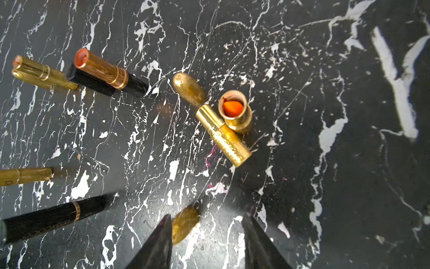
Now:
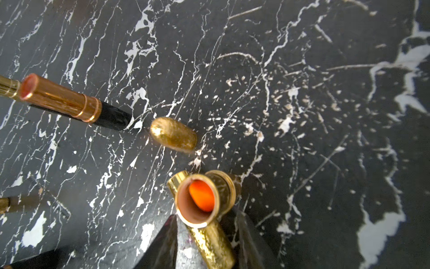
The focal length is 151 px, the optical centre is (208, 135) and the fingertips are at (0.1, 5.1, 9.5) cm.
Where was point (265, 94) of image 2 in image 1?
[254, 51]
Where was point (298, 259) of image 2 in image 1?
[282, 160]
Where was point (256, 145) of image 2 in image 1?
[249, 90]
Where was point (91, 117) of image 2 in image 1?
[121, 84]
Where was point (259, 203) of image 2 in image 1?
[254, 130]
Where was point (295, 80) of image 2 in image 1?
[276, 37]
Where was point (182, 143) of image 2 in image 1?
[195, 95]
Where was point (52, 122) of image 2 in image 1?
[77, 101]
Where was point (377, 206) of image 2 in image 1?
[331, 116]
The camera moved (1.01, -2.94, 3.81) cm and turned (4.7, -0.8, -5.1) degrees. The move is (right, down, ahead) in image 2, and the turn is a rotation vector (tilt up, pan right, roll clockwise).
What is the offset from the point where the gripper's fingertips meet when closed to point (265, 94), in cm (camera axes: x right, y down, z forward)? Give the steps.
Match in image 1: (254, 51)
Lens distortion: small, but non-square pixels can throw off triangulation
Depth by eye ≈ 10.7 cm
Right of the camera = (x - centre x) · depth / focal length = (265 - 208) · 10.7 / 151 = 4.0 cm
Down from the camera = (y - centre y) · depth / focal length = (94 - 135) · 10.7 / 151 = -2.9 cm
Offset = (right, down, depth) - fingertips = (4.0, -2.9, 10.7) - (0.1, 5.1, 9.5) = (3.9, -8.0, 1.2) cm
Between the fingers? no
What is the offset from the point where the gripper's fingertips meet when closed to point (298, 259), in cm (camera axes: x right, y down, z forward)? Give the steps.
Match in image 1: (282, 160)
Lens distortion: small
Corrected for the turn = (282, 160) rotated by (-4.7, 0.8, 5.1) degrees = (283, 180)
Parallax in y = 180 - 259 = -79 px
Pixels from centre = 180 - 135 = 45 px
Depth = (focal length · move down - pixels from centre · move ahead) / parallax = (151 · (-2.94) - 45 · 3.81) / (-79) = (-443.94 - 171.45) / (-79) = -615.39 / (-79) = 7.8 cm
Right of the camera ≈ 4.7 cm
Down from the camera ≈ 6.0 cm
Offset = (right, down, depth) - fingertips = (4.7, 6.0, 7.8) - (0.1, 5.1, 9.5) = (4.6, 0.9, -1.7) cm
Between the fingers? maybe
